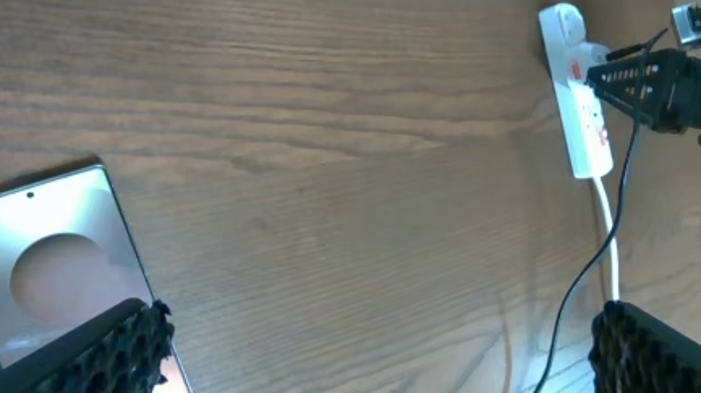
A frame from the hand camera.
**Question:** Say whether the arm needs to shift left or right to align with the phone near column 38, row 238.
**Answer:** Relative to the end effector, the phone near column 38, row 238 falls on the left.

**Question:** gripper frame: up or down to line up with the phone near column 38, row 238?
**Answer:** In the tool frame, the vertical direction toward the phone near column 38, row 238 is down.

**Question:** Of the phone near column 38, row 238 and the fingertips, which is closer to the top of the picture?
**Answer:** The phone near column 38, row 238 is closer to the top edge than the fingertips.

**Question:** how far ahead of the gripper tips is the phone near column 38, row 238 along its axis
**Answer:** In the pointing direction, the distance still to close between the jaws and the phone near column 38, row 238 is 0.150 m.

